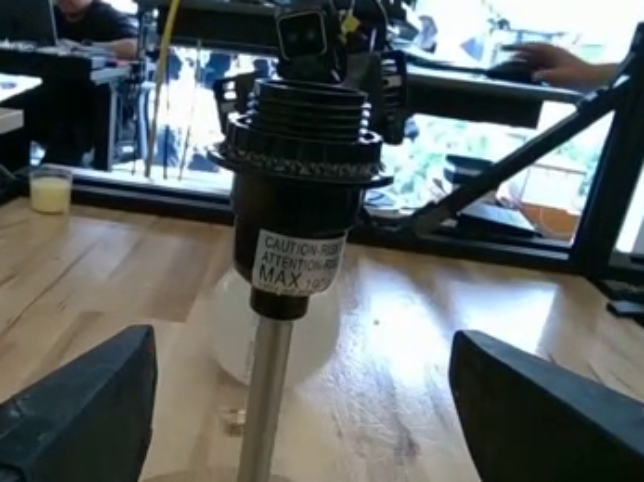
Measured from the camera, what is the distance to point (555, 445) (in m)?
0.078

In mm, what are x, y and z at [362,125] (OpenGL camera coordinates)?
(11, 32, -170)

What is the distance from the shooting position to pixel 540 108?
103.3 centimetres

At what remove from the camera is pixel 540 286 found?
0.736m

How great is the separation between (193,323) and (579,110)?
1.724 ft

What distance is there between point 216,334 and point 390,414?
152 mm

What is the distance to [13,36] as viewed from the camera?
2.241m

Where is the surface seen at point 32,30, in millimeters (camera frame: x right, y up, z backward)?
(-1146, 837, -2248)

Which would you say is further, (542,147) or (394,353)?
(542,147)

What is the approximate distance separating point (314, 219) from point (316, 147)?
0.021 meters

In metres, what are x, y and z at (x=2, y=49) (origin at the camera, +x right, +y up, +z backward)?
(-1.155, 0.699, -2.039)

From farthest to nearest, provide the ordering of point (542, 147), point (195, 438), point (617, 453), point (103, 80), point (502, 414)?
point (103, 80) > point (542, 147) > point (195, 438) > point (502, 414) > point (617, 453)

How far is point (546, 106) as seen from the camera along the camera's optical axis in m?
1.027

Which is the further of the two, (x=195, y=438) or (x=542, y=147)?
(x=542, y=147)

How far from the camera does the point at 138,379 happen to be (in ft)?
0.298

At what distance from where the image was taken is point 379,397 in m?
0.453

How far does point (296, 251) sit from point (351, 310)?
0.421 meters

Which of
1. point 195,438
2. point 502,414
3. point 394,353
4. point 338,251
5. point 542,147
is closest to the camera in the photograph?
point 502,414

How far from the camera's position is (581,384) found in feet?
0.276

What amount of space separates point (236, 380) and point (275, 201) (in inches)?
11.75

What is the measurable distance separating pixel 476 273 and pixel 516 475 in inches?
26.59

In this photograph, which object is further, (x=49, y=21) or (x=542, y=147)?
(x=49, y=21)

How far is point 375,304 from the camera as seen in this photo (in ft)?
2.010
